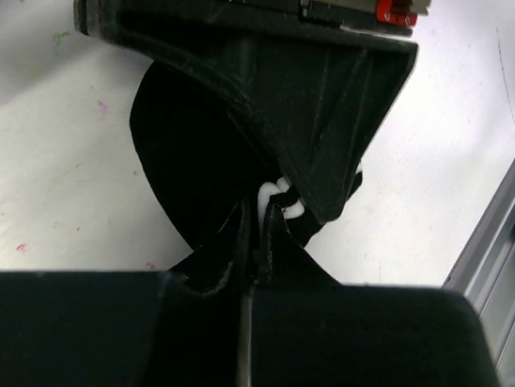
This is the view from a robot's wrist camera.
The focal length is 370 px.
forward end effector travel left to the black socks at [190, 174] ... 1.2 cm
sideways move to the black socks at [190, 174] ... 3.0 cm to the left
